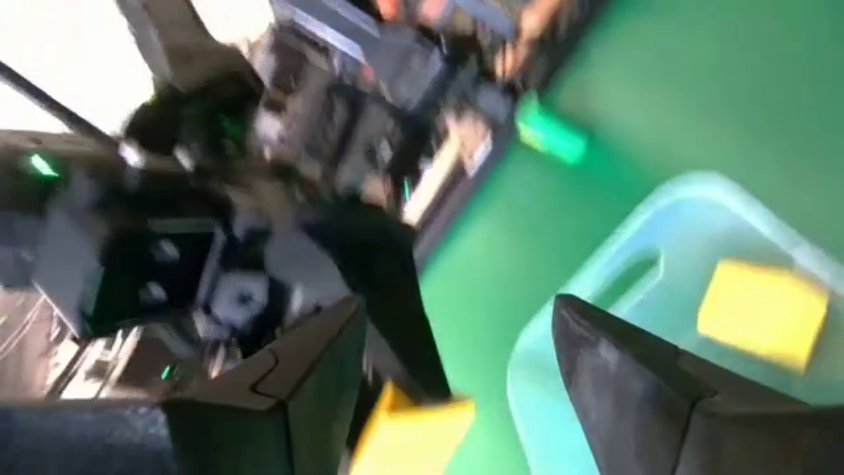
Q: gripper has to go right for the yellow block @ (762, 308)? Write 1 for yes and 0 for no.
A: 1
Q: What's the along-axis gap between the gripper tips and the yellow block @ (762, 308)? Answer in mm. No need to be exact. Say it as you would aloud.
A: Sixty millimetres.
